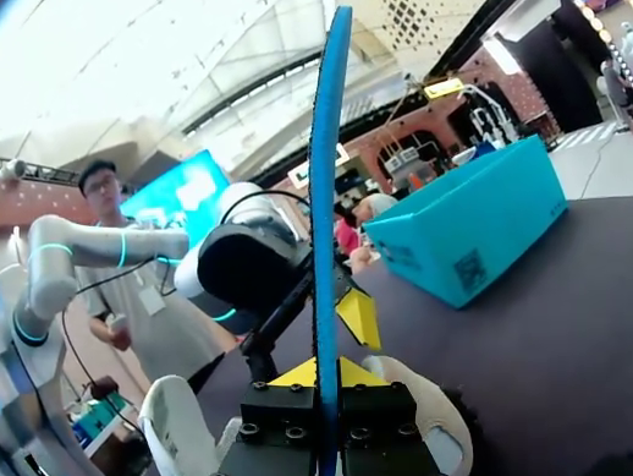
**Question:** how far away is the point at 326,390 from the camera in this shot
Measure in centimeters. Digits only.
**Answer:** 7.4

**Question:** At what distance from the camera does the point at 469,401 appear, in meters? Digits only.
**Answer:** 0.154

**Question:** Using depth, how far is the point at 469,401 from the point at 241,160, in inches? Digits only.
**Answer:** 270.5

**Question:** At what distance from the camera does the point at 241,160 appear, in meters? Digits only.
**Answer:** 6.332

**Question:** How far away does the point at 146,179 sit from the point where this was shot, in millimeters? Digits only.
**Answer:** 5154

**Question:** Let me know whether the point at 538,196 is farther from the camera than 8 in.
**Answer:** Yes.

